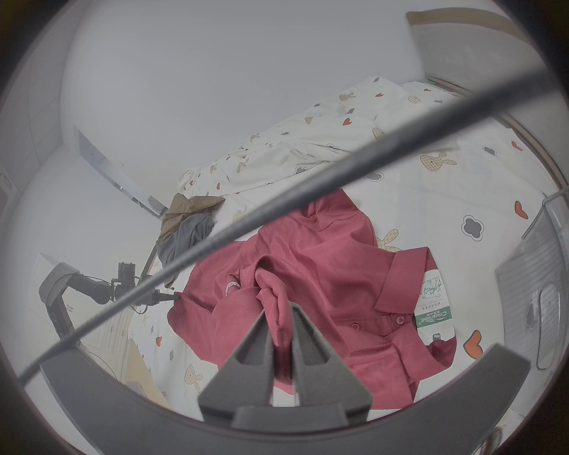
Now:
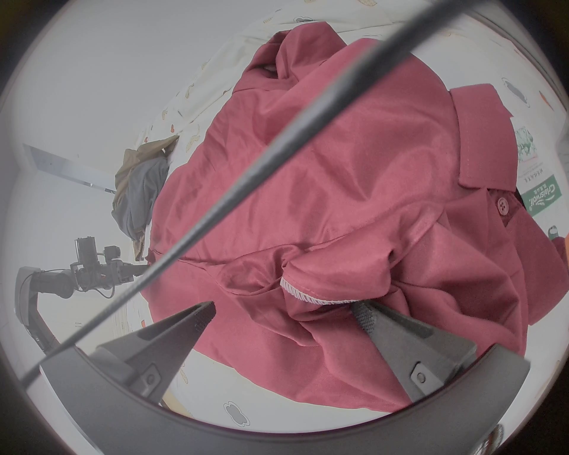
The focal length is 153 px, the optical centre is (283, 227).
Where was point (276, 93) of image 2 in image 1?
[305, 234]
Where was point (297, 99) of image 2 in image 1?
[314, 257]
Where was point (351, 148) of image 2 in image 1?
[331, 286]
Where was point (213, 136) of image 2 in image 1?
[262, 236]
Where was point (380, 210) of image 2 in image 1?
[336, 315]
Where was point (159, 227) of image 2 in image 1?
[202, 274]
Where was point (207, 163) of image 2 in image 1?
[255, 253]
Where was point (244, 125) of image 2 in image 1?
[283, 239]
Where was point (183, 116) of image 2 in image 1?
[230, 183]
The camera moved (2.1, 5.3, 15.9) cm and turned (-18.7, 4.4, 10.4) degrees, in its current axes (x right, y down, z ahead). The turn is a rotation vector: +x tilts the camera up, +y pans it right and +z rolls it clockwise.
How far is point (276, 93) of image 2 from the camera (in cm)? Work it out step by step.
Match in image 1: (305, 234)
Lens distortion: too large to triangulate
Estimated depth ~ 13.0 cm
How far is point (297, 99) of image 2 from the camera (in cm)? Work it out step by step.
Match in image 1: (314, 257)
Lens distortion: too large to triangulate
Estimated depth ~ 9.1 cm
